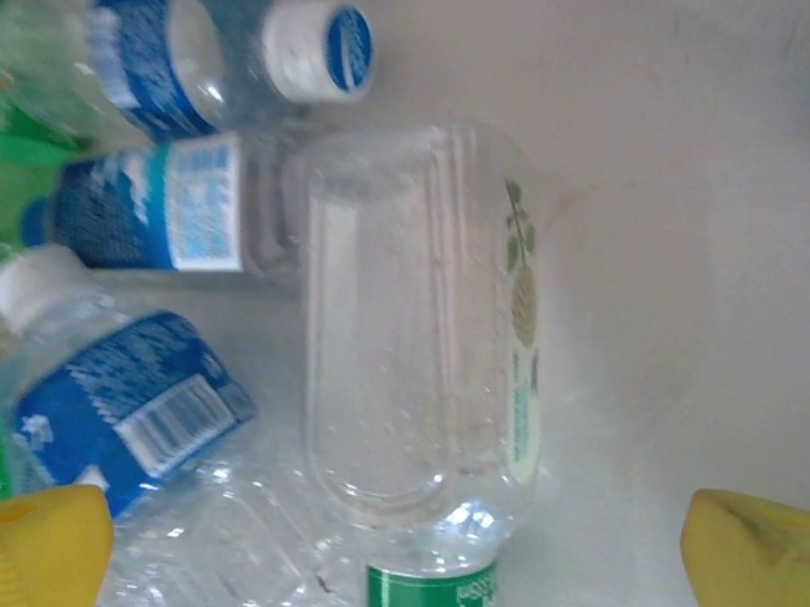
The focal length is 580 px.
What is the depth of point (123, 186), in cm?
19.2
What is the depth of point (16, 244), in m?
0.26
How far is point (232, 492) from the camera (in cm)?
20.8
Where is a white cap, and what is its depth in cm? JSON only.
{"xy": [318, 36], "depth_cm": 16.5}
